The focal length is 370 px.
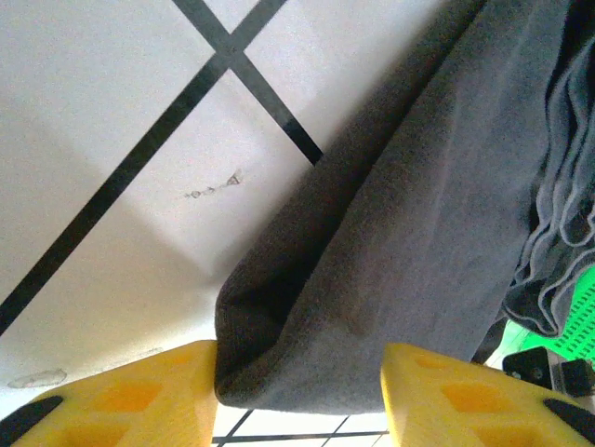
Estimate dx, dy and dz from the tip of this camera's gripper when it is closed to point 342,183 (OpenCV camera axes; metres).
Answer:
(0.011, -0.045, 0.006)

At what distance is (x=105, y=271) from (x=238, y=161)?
0.036 m

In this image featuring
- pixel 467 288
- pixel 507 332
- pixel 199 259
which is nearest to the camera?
pixel 199 259

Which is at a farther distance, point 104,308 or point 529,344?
point 529,344

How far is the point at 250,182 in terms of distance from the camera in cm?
8.7

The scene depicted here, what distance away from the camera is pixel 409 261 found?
11.0 centimetres

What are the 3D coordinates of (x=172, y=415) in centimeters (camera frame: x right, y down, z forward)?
(-2.1, 3.3, 6.4)

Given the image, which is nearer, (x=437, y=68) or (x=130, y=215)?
(x=130, y=215)

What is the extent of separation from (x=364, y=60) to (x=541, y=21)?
52 mm

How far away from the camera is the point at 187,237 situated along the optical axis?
84 mm

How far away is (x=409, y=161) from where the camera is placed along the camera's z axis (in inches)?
3.48

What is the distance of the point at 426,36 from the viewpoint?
0.095 m

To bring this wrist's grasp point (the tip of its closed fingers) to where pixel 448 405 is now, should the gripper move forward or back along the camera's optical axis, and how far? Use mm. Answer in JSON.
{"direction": "back", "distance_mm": 32}

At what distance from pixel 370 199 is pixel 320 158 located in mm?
17

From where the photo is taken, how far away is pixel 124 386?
71 mm

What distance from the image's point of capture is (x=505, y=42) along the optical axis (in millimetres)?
91

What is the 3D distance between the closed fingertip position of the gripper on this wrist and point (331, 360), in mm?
15

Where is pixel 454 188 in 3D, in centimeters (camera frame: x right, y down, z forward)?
(5.0, -1.2, 11.5)

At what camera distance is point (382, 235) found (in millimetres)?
93

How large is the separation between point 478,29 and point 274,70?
5.2 cm

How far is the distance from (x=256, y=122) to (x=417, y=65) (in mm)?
50

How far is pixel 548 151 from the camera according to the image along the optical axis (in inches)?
5.23

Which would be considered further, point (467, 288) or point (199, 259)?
point (467, 288)

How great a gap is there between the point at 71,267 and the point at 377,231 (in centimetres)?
6.8

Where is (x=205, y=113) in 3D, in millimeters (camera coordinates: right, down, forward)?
(-18, -22, 72)

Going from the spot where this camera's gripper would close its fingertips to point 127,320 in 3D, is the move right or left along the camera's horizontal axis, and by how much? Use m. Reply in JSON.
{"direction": "left", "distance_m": 0.041}

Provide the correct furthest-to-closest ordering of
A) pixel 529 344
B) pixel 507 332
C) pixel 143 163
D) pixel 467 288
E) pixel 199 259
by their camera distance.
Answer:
1. pixel 529 344
2. pixel 507 332
3. pixel 467 288
4. pixel 199 259
5. pixel 143 163
